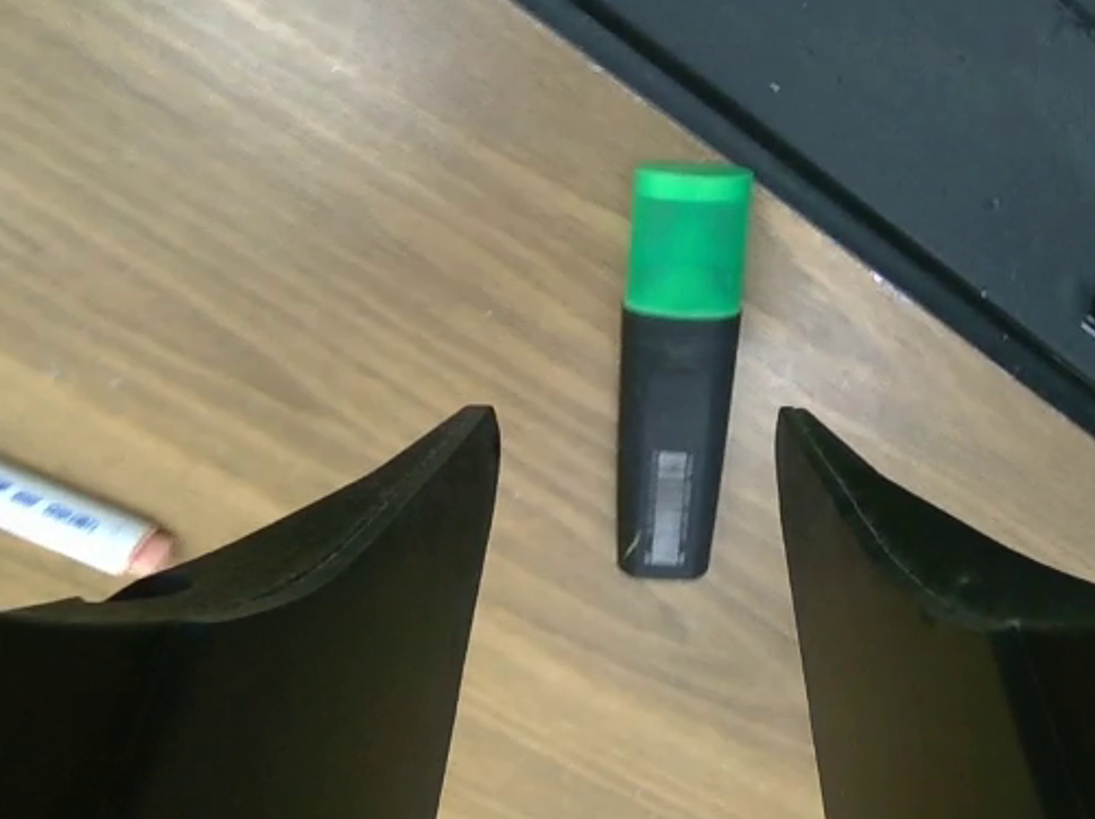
- How broad is the green-capped black highlighter seen at (x=685, y=289)? Tell me briefly.
- 2.6 centimetres
- Work out how far the green-capped black highlighter seen at (x=685, y=289) is from the camera's viewpoint. Answer in a sentence.
- Its depth is about 18.8 centimetres.
- Work out how far the black base rail seen at (x=1019, y=25) is from the camera's viewpoint. Tell me briefly.
- About 18.9 centimetres from the camera.
